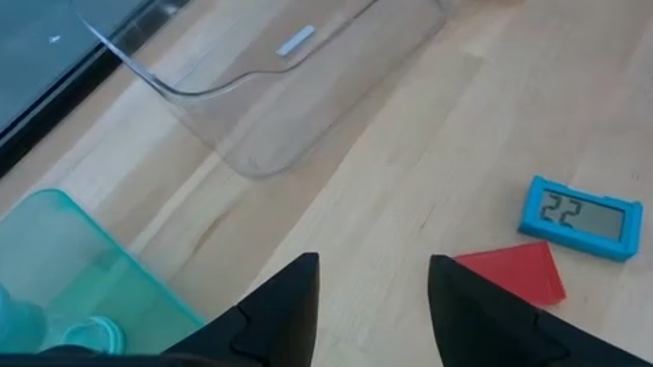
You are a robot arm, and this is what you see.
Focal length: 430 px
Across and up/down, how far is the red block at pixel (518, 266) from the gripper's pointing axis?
9.6 cm right, then 6.5 cm down

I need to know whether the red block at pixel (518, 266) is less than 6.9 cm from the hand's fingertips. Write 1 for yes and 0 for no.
0

